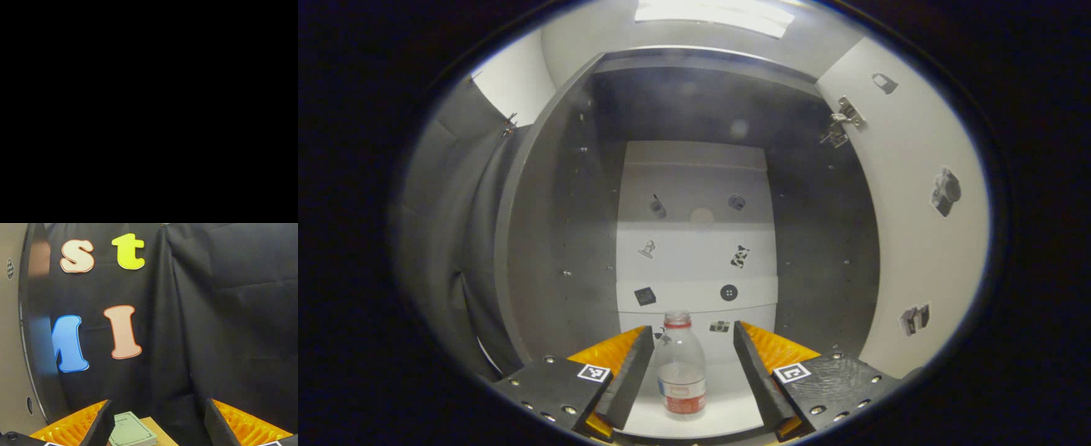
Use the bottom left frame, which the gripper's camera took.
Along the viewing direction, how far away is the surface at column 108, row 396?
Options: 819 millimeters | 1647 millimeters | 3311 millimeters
819 millimeters
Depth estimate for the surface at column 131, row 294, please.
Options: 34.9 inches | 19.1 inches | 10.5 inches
34.9 inches
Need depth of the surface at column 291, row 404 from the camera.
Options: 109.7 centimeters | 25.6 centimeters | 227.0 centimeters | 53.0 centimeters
53.0 centimeters
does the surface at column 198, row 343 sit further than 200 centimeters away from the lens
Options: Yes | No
No
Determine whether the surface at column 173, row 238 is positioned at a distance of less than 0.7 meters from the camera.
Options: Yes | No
No
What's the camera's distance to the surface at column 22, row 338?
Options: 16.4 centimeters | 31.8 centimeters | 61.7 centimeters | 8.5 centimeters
31.8 centimeters
